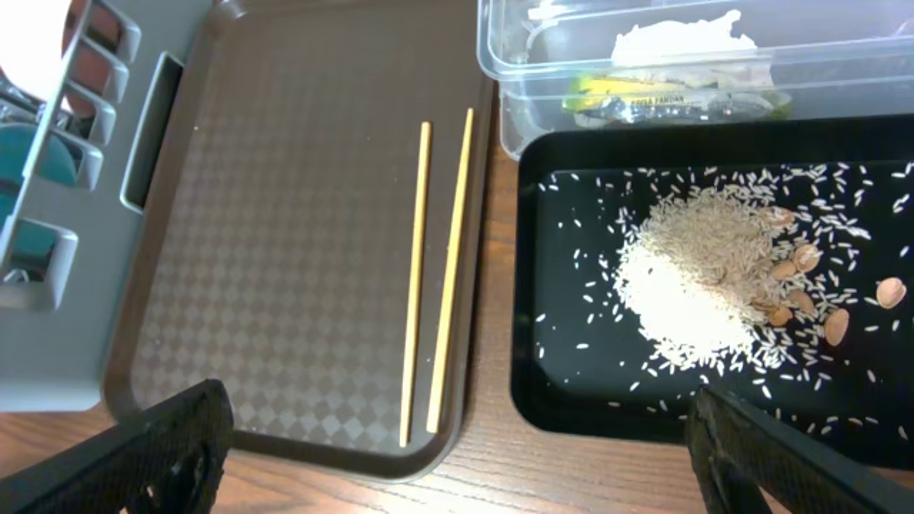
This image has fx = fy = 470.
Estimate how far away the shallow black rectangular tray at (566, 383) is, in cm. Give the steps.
Real size ~ 20.9 cm
Edge pixels: (516, 291), (873, 291)
Apparent size = 873 - 516 = 357 px
Distance from the camera = focal length * real size / apparent size = 470 * 20.9 / 357 = 27.5 cm
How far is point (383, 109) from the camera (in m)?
0.39
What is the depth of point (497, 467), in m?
0.29
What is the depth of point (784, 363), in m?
0.27
